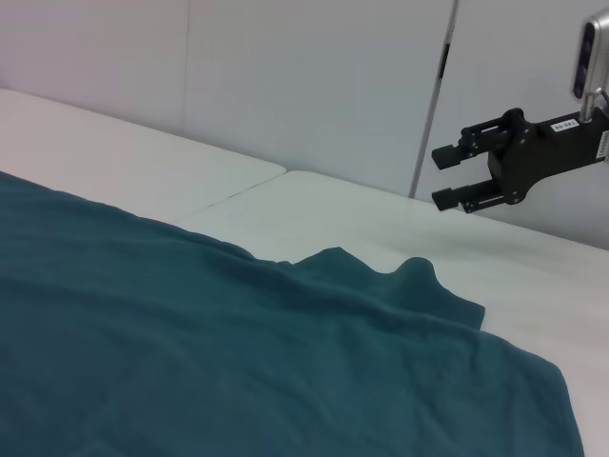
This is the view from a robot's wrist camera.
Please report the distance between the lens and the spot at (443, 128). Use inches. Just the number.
30.4
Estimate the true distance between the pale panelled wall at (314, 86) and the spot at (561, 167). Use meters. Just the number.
0.393
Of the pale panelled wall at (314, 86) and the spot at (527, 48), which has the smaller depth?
spot at (527, 48)
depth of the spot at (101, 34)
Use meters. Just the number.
0.957
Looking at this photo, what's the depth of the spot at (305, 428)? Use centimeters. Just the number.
34.3
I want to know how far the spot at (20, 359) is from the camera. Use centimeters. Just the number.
36.6
